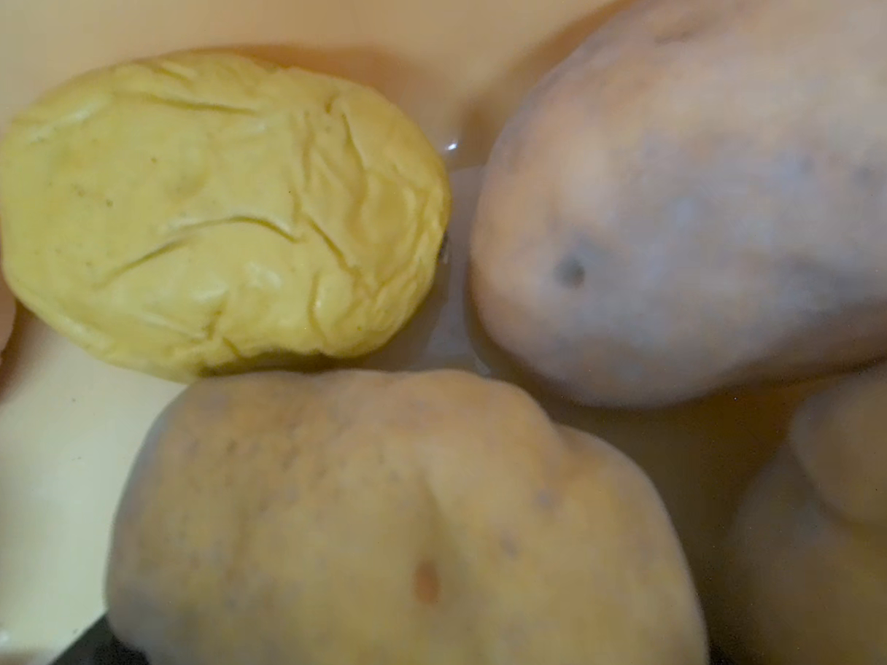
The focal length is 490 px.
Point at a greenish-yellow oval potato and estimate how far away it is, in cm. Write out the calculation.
Position in the image: (223, 195)
Endpoints: (0, 241), (446, 180)
Span in pixels = √((446 − 0)² + (241 − 180)²) = 450 px
Actual span ≈ 7.5 cm
Distance from the camera = focal length × actual span / span in pixels = 490 × 7.5 / 450 = 8.2 cm
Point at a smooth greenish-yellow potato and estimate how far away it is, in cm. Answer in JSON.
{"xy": [403, 584], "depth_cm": 6.0}
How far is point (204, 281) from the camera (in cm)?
7.7
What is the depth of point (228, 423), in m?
0.07
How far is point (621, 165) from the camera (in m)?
0.07
